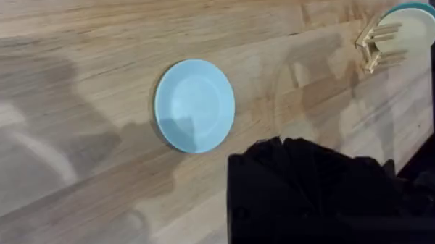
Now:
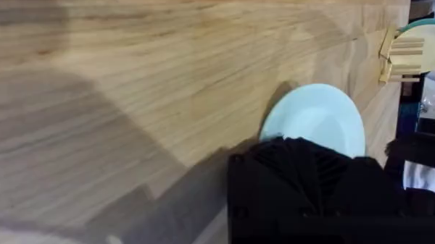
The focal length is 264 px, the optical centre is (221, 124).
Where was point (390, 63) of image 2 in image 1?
[377, 51]
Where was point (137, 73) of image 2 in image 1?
[36, 69]
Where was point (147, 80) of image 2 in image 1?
[43, 72]
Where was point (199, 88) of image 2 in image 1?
[85, 77]
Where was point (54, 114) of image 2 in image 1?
out of view
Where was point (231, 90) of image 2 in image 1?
[116, 78]
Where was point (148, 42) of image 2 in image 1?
[42, 54]
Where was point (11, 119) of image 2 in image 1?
out of view
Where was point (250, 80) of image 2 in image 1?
[136, 72]
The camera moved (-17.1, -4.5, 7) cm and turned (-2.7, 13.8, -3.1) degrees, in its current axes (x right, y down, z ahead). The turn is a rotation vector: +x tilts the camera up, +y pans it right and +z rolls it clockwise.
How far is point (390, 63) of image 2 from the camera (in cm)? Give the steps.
Match in image 1: (377, 51)
Lens distortion: small
Without the rotation = (377, 51) rotated by (2.7, -13.8, 3.1) degrees = (306, 52)
Shift in x = 306 - 390 = -84 px
Pixels from centre = 306 - 221 = 85 px
Depth = (focal length × move right - pixels from centre × move ahead) / shift = (264 × (-17.1) - 85 × 7) / (-84) = (-4514.4 - 595) / (-84) = -5109.4 / (-84) = 60.8 cm
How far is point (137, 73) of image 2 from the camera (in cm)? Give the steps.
Match in image 1: (36, 69)
Lens distortion: small
Without the rotation = (36, 69) rotated by (2.7, -13.8, 3.1) degrees = (-80, 26)
Shift in x = -80 - 137 = -217 px
Pixels from centre = -80 - 221 = -301 px
Depth = (focal length × move right - pixels from centre × move ahead) / shift = (264 × (-17.1) - (-301) × 7) / (-217) = (-4514.4 - (-2107)) / (-217) = -2407.4 / (-217) = 11.1 cm
